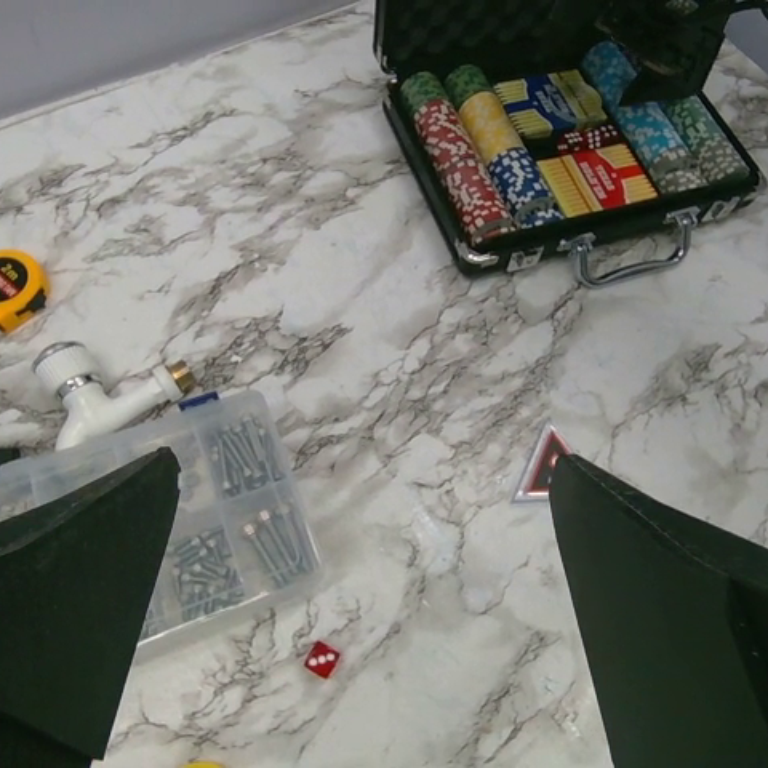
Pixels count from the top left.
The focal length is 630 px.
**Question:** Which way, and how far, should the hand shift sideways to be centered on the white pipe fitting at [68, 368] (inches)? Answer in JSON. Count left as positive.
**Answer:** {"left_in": 8.4}

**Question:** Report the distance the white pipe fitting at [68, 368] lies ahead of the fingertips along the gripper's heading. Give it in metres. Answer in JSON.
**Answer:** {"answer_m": 0.203}

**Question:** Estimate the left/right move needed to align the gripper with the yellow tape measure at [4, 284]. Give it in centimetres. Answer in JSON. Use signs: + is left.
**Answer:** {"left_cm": 28.0}

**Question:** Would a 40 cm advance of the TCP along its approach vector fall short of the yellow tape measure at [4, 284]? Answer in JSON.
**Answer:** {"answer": false}

